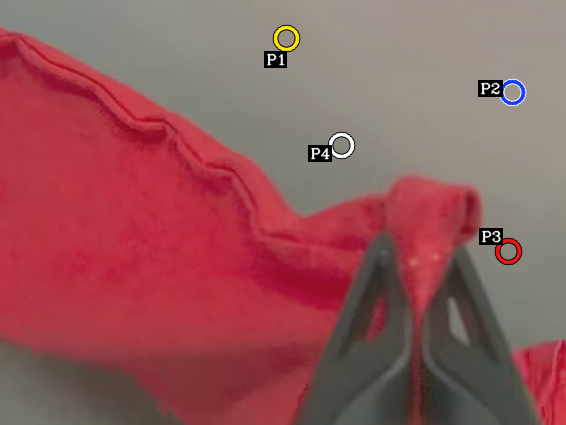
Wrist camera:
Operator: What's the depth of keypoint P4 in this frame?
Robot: 17.3 in
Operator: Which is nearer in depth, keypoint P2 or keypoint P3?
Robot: Keypoint P2
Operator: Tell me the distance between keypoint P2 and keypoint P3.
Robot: 4.3 in
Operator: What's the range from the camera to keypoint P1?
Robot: 16.2 in
